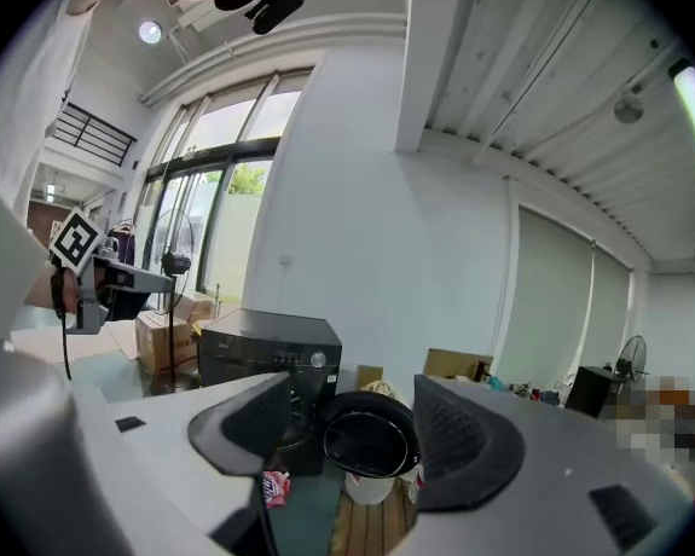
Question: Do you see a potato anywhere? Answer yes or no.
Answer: no

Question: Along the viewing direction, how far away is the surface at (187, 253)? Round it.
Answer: 2.1 metres

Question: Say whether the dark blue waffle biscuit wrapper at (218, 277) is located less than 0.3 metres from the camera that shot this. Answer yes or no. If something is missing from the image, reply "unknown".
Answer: unknown

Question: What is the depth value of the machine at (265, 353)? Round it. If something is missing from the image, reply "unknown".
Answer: 0.6 metres

